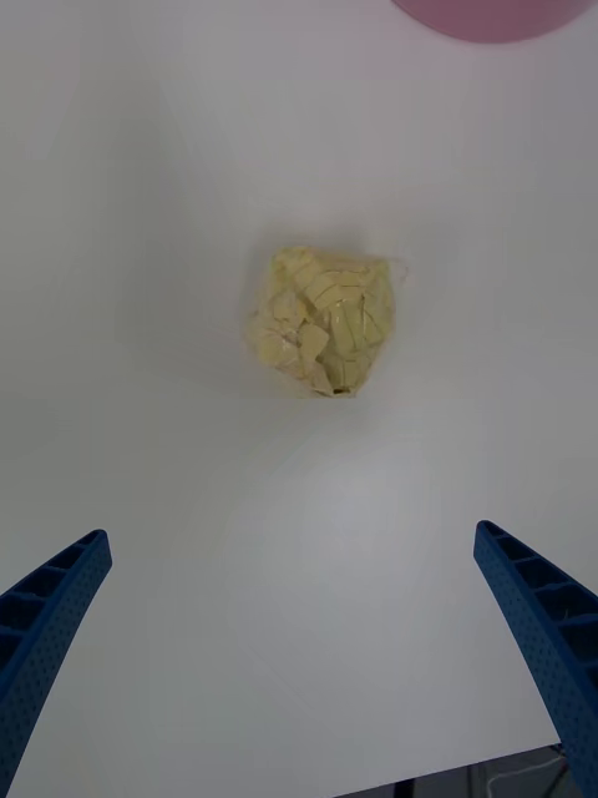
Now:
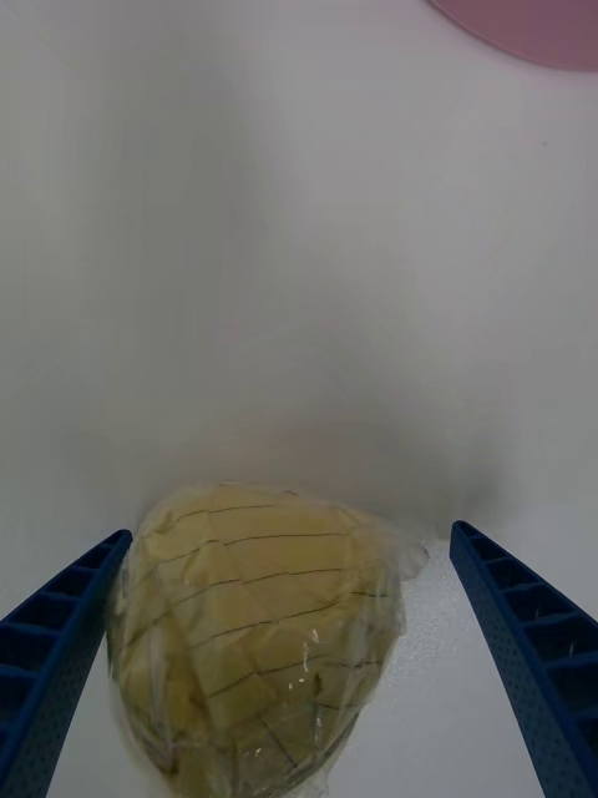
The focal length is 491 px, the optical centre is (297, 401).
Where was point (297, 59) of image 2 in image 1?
[331, 39]
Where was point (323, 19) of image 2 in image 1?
[344, 17]
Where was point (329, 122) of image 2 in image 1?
[349, 74]
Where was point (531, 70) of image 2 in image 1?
[459, 43]
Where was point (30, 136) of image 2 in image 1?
[185, 84]
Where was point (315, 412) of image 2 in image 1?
[347, 238]
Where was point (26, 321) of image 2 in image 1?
[182, 188]
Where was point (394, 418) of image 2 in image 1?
[392, 240]
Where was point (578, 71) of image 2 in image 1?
[485, 43]
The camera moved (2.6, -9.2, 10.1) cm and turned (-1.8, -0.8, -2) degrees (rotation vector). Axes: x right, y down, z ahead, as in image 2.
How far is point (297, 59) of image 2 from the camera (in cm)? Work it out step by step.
Match in image 1: (331, 39)
Lens distortion: small
With the camera's turn undone = (331, 39) rotated by (1.8, 0.8, 2) degrees = (352, 16)
Parallax in x = 352 − 297 = 55 px
Pixels from centre = 352 − 297 = 55 px
Depth = (focal length × move right − pixels from centre × move ahead) ÷ parallax = (491 × 2.6 − 55 × 10.1) ÷ 55 = (1276.6 − 555.5) ÷ 55 = 721.1 ÷ 55 = 13.1 cm
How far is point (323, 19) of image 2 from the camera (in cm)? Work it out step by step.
Match in image 1: (344, 17)
Lens distortion: small
With the camera's turn undone = (344, 17) rotated by (1.8, 0.8, 2) degrees = (366, -7)
Parallax in x = 366 − 323 = 43 px
Pixels from centre = 366 − 297 = 69 px
Depth = (focal length × move right − pixels from centre × move ahead) ÷ parallax = (491 × 2.6 − 69 × 10.1) ÷ 43 = (1276.6 − 696.9) ÷ 43 = 579.7 ÷ 43 = 13.5 cm
